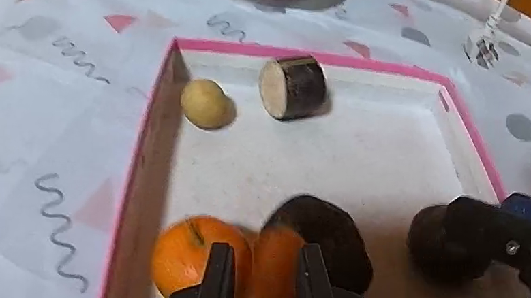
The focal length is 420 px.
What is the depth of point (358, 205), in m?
0.212
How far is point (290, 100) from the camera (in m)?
0.228
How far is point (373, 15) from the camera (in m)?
0.369
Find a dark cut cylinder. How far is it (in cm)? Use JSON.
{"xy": [290, 84], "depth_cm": 22.5}
